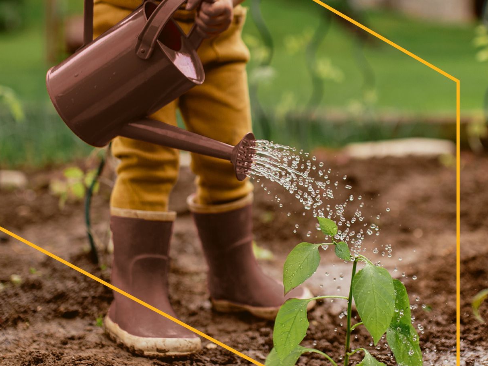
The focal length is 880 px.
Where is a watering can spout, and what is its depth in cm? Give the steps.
Position in the image: (193, 143)
Edge pixels: (125, 126), (252, 158)
Span in pixels = sqrt((252 - 125)^2 + (158 - 126)^2) = 131 px
Actual span ≈ 16.7 cm
Depth = focal length * actual span / span in pixels = 880 * 16.7 / 131 = 112.2 cm
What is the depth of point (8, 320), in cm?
131.3
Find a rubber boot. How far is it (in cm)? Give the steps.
Position in the image: (144, 285)
Edge pixels: (132, 209), (155, 356)
Span in pixels = sqrt((155 - 132)^2 + (356 - 209)^2) = 149 px
Actual span ≈ 21.4 cm
Depth = focal length * actual span / span in pixels = 880 * 21.4 / 149 = 126.4 cm
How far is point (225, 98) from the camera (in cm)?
124.7
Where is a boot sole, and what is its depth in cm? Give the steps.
Position in the image: (255, 309)
Edge pixels: (212, 308), (316, 304)
Span in pixels = sqrt((316 - 212)^2 + (308 - 304)^2) = 104 px
Actual span ≈ 16.2 cm
Depth = focal length * actual span / span in pixels = 880 * 16.2 / 104 = 137.1 cm
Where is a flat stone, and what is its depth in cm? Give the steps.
Position in the image: (401, 148)
Edge pixels: (345, 150), (455, 146)
Span in pixels = sqrt((455 - 345)^2 + (150 - 146)^2) = 110 px
Actual span ≈ 32.2 cm
Depth = focal length * actual span / span in pixels = 880 * 32.2 / 110 = 257.6 cm
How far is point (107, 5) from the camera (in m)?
1.19
